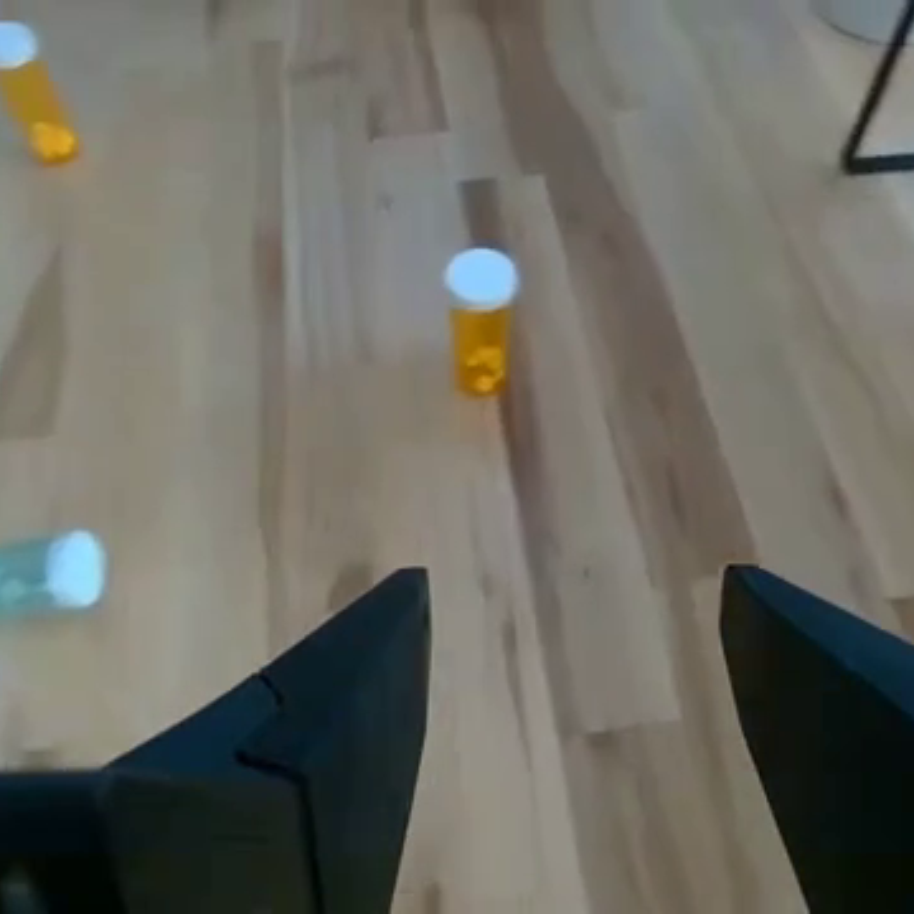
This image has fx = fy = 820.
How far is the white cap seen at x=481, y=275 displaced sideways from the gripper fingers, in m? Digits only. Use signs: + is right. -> -0.02
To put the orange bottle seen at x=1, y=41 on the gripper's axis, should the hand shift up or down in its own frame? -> up
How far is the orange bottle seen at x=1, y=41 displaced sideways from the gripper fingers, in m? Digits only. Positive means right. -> -0.25
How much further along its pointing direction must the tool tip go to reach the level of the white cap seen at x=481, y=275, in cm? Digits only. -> 21
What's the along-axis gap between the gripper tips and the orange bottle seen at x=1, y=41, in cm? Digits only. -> 32
